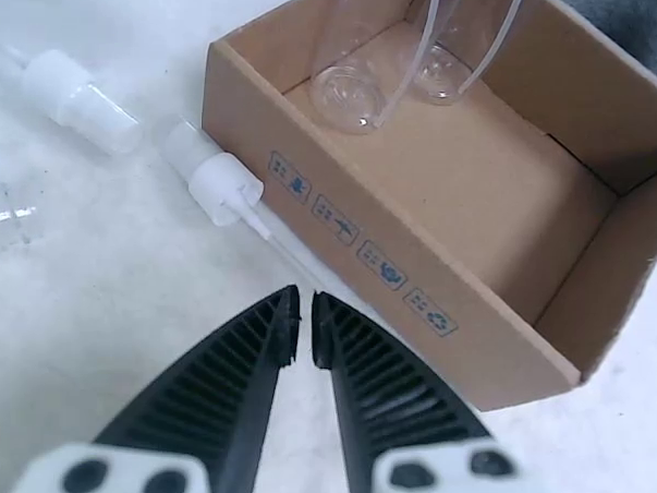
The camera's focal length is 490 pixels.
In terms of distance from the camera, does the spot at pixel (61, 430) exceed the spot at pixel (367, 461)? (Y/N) Y.
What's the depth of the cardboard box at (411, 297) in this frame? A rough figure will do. 0.17 m.
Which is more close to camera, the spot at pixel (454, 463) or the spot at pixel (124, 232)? The spot at pixel (454, 463).
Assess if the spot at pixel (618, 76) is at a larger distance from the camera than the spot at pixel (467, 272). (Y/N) Y.
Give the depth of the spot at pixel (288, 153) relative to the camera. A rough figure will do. 0.17 m.
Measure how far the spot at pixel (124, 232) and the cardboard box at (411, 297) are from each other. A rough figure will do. 0.11 m.
